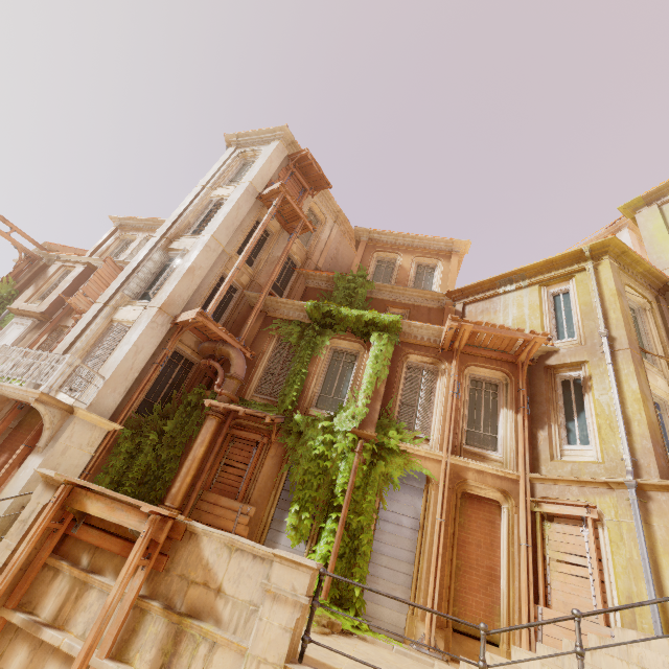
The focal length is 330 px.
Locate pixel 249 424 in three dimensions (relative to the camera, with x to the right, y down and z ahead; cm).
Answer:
(-293, 311, 1151)

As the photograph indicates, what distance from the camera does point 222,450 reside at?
10938mm

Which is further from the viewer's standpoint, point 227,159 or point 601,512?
point 227,159

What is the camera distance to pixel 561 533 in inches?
342

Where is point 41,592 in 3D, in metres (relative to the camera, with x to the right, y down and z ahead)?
(-4.33, 3.81, 4.95)

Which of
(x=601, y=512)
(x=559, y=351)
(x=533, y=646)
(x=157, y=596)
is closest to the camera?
(x=157, y=596)

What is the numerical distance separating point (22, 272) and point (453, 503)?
2770 centimetres

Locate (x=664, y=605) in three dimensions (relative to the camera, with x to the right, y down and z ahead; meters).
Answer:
(6.66, 5.48, 6.76)

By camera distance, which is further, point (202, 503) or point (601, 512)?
point (202, 503)

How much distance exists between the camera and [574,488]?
889cm

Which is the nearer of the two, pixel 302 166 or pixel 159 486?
pixel 159 486

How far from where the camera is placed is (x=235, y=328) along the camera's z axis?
1409cm

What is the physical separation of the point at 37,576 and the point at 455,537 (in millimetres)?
9097

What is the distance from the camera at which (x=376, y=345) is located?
483 inches

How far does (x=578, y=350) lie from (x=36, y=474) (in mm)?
16059

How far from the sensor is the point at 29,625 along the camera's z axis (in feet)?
15.1

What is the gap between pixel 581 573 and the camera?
803 centimetres

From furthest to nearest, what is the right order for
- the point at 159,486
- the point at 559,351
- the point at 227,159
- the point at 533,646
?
the point at 227,159 > the point at 559,351 > the point at 159,486 > the point at 533,646

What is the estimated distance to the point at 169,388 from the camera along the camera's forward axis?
12039mm

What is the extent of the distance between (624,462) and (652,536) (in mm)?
1689

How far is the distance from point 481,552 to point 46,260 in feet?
93.1

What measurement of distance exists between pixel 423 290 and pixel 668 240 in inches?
385

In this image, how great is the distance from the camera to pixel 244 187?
15.4 meters
